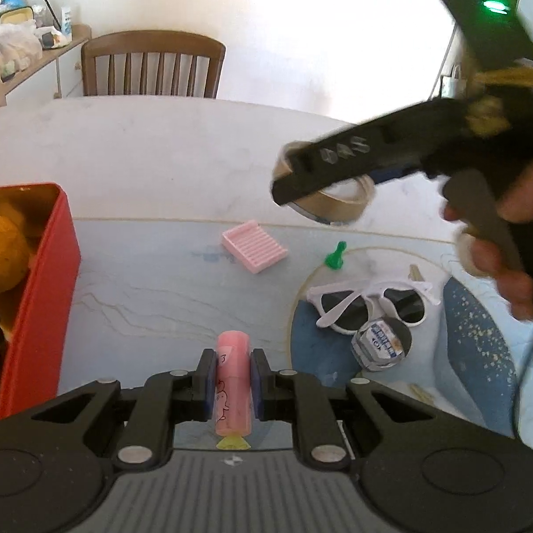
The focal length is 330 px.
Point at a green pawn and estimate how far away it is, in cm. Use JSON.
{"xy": [336, 254], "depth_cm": 26.8}
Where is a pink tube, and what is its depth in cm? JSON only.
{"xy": [232, 373], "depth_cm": 14.3}
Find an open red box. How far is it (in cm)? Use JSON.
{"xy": [60, 293], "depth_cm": 19.1}
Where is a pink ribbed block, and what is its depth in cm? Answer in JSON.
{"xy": [255, 245], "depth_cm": 27.0}
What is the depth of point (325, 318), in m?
0.22
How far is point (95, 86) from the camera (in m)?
0.86
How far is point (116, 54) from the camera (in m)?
0.81
